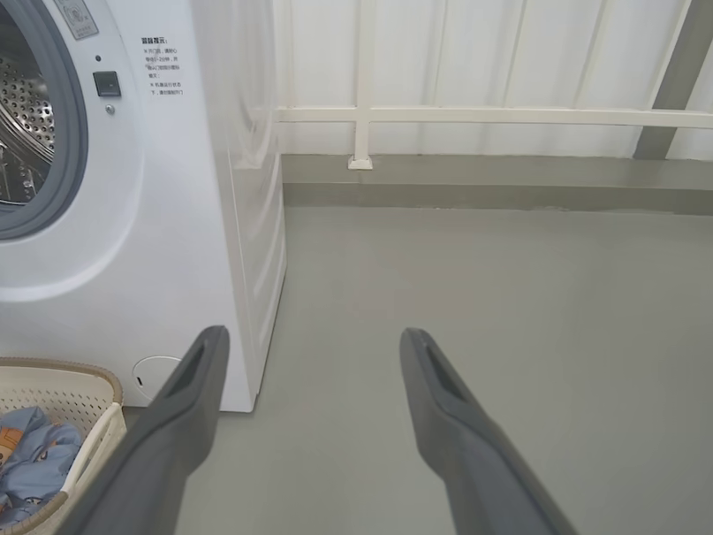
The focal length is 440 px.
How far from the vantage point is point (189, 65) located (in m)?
0.345

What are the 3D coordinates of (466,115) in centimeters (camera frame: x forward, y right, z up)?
(114.1, 26.7, 37.8)

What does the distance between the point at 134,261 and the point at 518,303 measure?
673 millimetres

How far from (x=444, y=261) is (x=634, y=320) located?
1.136ft

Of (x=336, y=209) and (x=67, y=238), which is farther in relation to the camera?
(x=336, y=209)

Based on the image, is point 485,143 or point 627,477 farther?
point 485,143

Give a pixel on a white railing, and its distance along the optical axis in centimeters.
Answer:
(531, 117), 114.6 centimeters

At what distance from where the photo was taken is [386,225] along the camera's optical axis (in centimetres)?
109.1

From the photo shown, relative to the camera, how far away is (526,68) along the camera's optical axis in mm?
1147

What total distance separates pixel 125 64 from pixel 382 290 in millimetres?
611

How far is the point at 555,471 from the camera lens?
57.0cm

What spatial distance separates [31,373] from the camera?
511 millimetres

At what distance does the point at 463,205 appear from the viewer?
3.942 feet

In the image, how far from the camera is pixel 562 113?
1.145 metres

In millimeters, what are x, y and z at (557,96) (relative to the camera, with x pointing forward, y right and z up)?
(1187, 507, 434)

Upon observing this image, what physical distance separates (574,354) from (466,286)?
225 millimetres

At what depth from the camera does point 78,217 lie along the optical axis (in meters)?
0.437

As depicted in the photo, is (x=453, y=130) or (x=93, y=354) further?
(x=453, y=130)
